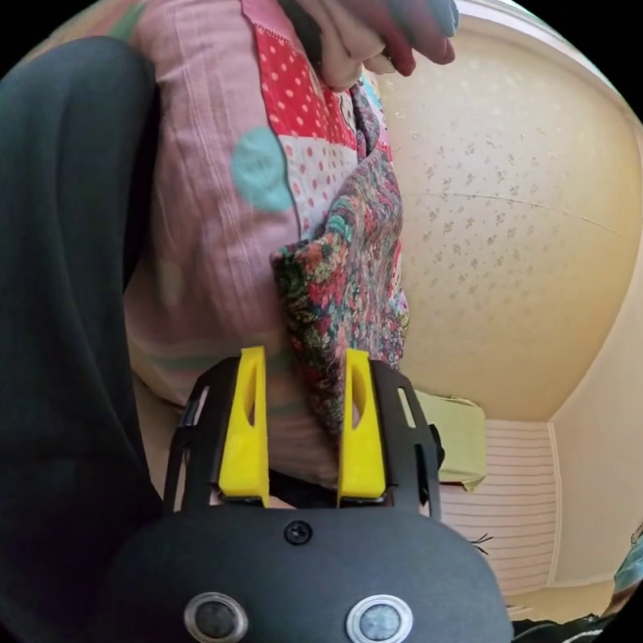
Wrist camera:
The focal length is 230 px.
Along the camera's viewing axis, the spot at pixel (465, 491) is 2.04 m out.
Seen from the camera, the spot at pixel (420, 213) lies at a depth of 1.69 m.
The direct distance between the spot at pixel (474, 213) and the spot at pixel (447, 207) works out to 0.23 m.
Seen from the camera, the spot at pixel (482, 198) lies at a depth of 1.43 m.
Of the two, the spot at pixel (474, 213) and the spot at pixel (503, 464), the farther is the spot at pixel (503, 464).
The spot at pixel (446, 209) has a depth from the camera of 1.60 m.
